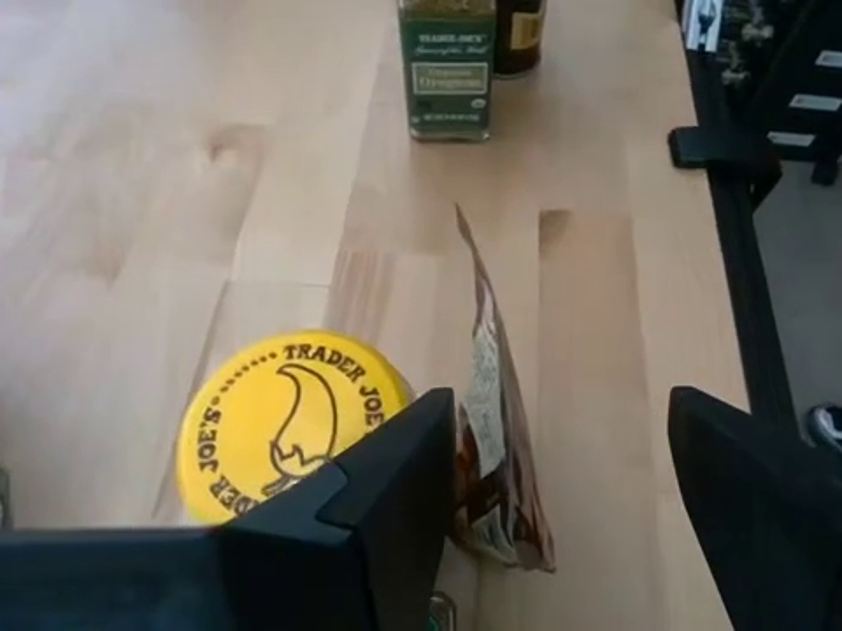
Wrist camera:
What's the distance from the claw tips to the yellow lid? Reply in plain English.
The yellow lid is 5.4 cm away.

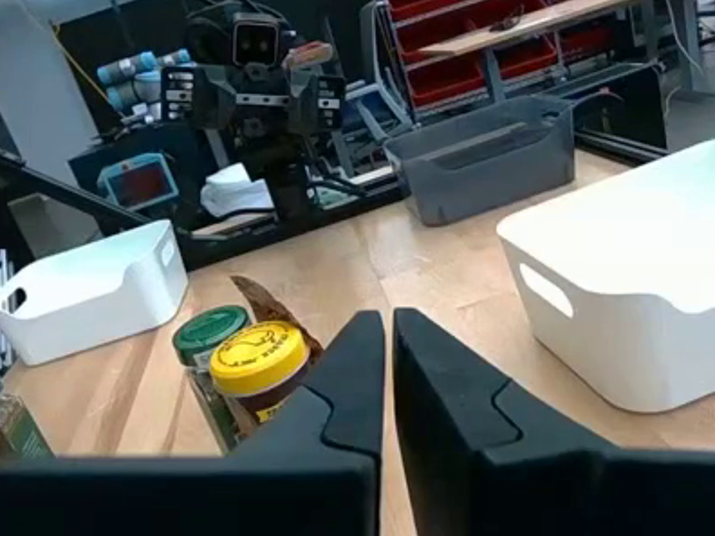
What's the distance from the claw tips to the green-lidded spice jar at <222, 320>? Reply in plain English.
The green-lidded spice jar at <222, 320> is 23.3 cm away.

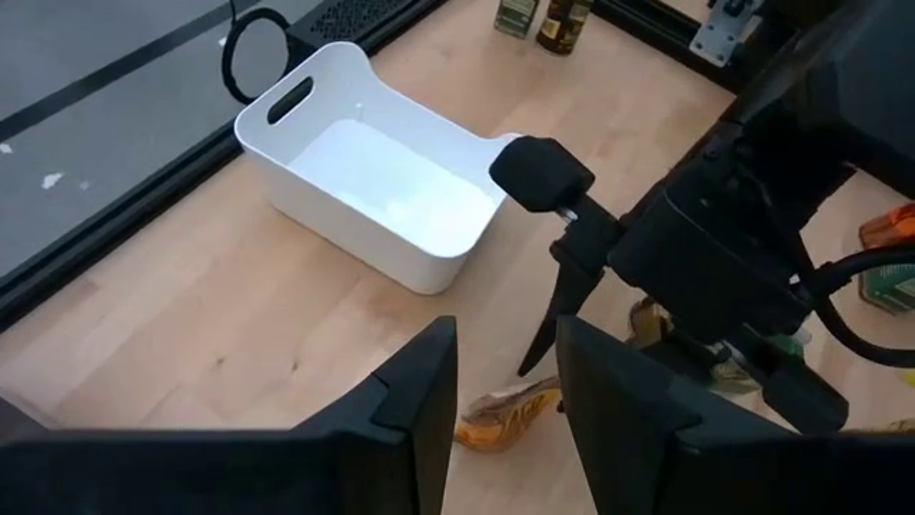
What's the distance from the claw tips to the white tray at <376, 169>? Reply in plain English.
The white tray is 34.4 cm away.

